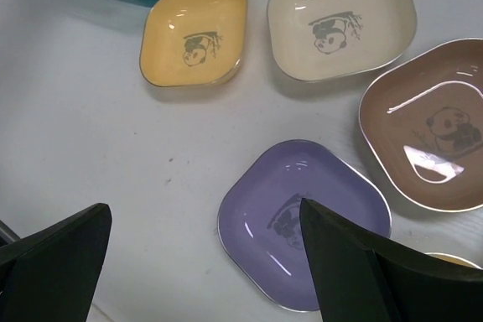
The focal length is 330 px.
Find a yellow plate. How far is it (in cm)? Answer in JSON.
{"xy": [193, 43], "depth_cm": 44.5}
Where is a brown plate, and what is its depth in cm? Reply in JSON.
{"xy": [422, 109], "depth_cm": 32.4}
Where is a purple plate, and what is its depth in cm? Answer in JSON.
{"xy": [260, 235], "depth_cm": 35.4}
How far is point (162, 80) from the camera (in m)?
0.434
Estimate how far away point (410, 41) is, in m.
0.318
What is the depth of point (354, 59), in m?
0.363
